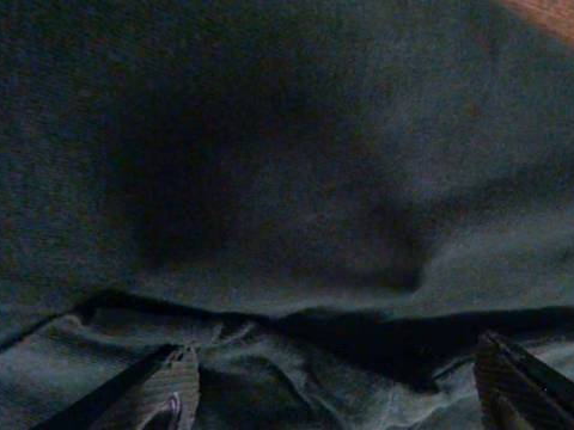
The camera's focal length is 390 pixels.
> How far back from the lens is the dark fabric @ (307, 186)?
It's 4 inches away.
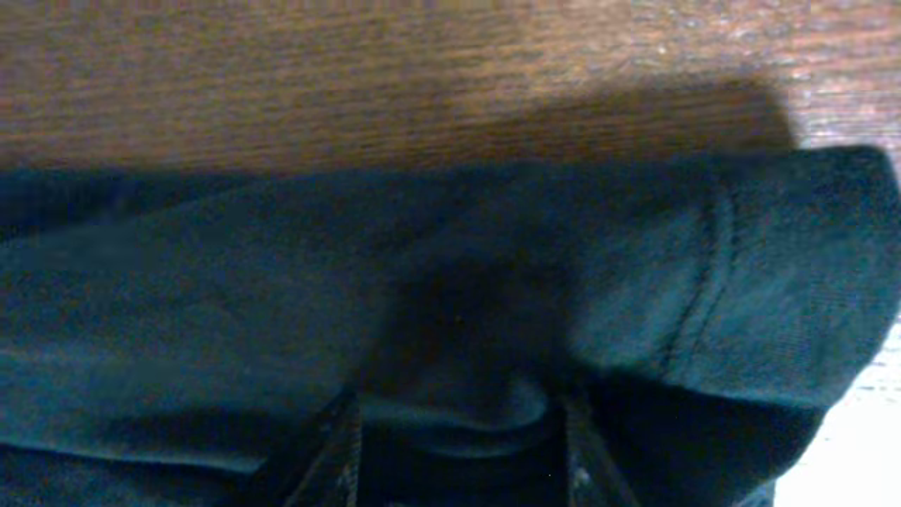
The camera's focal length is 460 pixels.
> How far back from the lens is the dark garment @ (680, 286)?
It's 3 inches away.
